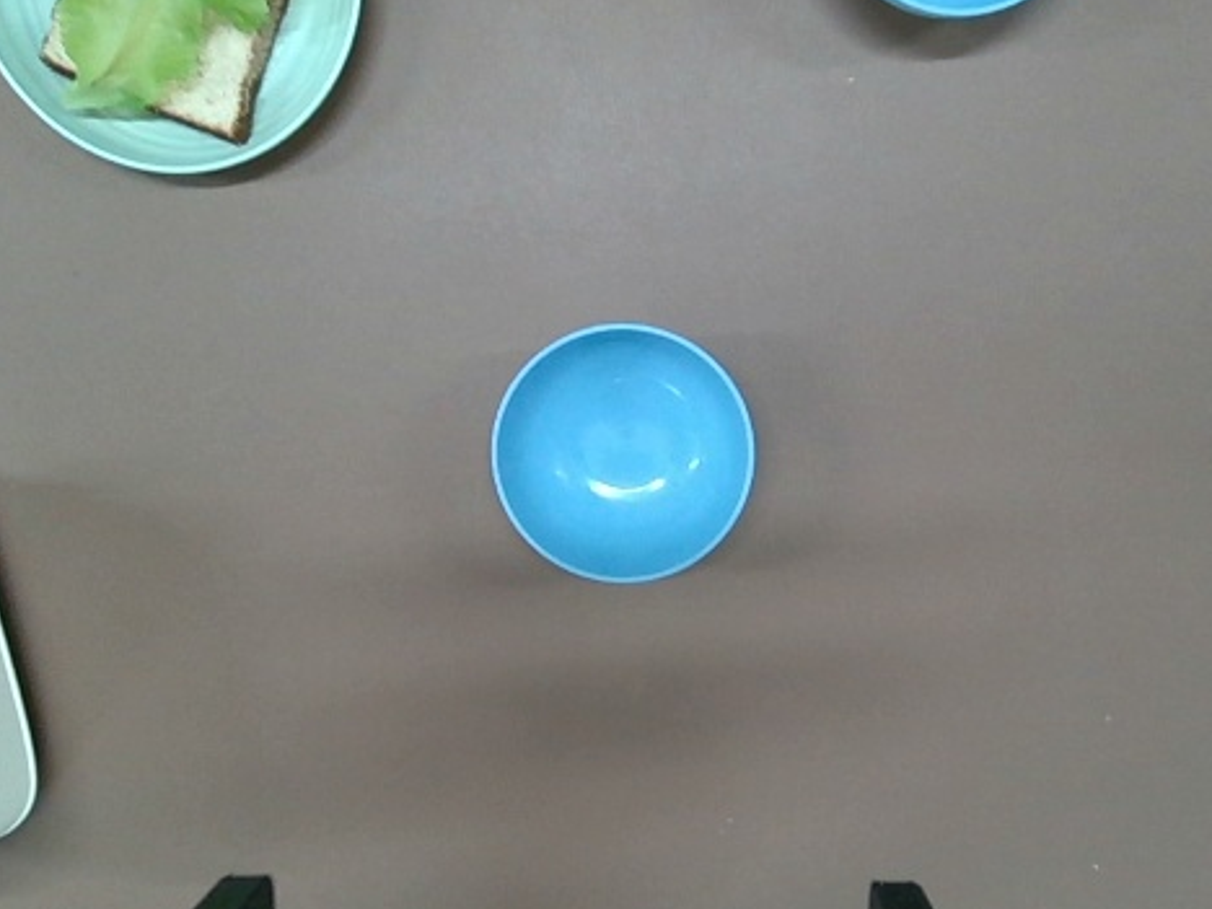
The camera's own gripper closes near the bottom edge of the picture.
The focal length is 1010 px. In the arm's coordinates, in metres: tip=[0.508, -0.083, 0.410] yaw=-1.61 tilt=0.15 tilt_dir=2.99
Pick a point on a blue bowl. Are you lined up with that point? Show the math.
Blue bowl: at (622, 433)
Where the gripper would land: (632, 467)
Offset right in the image ≈ -0.005 m
Offset up in the image ≈ 0.019 m
Image right, in the arm's axes = (cos(yaw), sin(yaw)) = (cos(-1.61), sin(-1.61)) = (-0.039, -0.999)
Image up, in the arm's axes = (-sin(yaw), cos(yaw)) = (0.999, -0.039)
Move = offset right * image right + offset up * image up = -0.005 * (-0.039, -0.999) + 0.019 * (0.999, -0.039) = (0.019, 0.004) m
New position = tip + move = (0.508, -0.083) + (0.019, 0.004) = (0.527, -0.079) m
Distance to move = sqrt(0.019^2 + 0.004^2) = 0.019 m
Lined up (within 0.02 m)? 0.019 < 0.02, so yes
